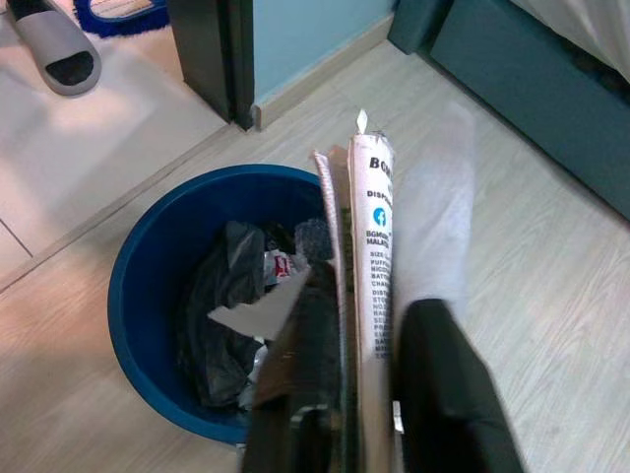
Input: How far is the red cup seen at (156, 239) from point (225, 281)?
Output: I can't answer that: there isn't a red cup in the photo.
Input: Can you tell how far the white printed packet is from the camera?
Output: 9.3 cm
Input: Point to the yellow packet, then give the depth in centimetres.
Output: This image doesn't seem to have a yellow packet in it.
